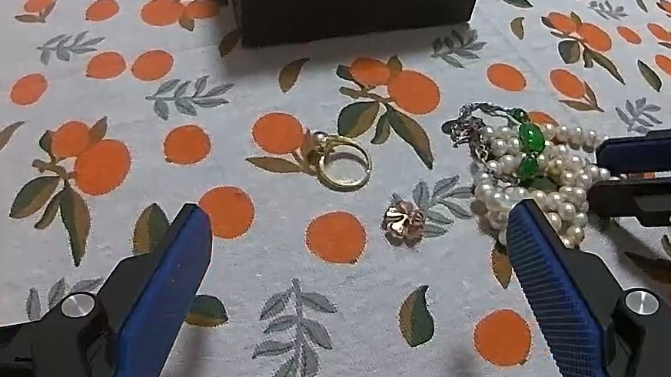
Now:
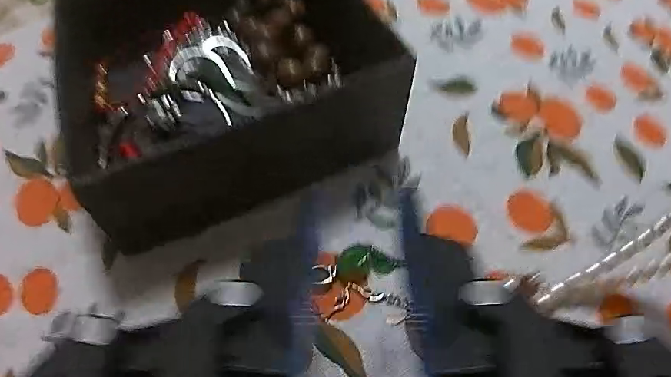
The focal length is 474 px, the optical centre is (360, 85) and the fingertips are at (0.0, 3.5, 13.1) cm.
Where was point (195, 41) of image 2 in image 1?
out of view
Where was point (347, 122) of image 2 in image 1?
out of view
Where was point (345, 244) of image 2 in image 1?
[423, 69]
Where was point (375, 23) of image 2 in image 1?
out of view
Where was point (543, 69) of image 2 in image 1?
[585, 7]
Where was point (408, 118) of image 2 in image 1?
[477, 9]
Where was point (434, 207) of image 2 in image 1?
[494, 62]
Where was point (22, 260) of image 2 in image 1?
[140, 45]
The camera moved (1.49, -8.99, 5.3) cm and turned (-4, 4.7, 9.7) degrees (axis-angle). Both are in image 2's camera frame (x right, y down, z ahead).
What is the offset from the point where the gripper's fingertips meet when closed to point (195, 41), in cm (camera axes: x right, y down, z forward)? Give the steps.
Same point in image 1: out of view, so can't triangulate
Depth by eye ≈ 22.0 cm
Right of the camera ≈ -8.0 cm
Down from the camera ≈ -2.1 cm
From the fingertips = (right, down, depth) - fingertips = (-8.0, -2.1, 22.0) - (0.0, 3.5, 13.1) = (-8.0, -5.6, 8.9) cm
Is that point where the fingertips would close? no
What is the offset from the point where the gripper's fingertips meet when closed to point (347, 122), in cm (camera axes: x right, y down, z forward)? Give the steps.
Same point in image 1: out of view, so can't triangulate
Depth by eye ≈ 17.6 cm
Right of the camera = (x - centre x) · depth / focal length = (347 - 360) · 17.6 / 474 = -0.5 cm
Down from the camera = (y - centre y) · depth / focal length = (122 - 85) · 17.6 / 474 = 1.4 cm
From the fingertips = (right, down, depth) - fingertips = (-0.5, 1.4, 17.6) - (0.0, 3.5, 13.1) = (-0.5, -2.1, 4.5) cm
Is that point where the fingertips would close? no
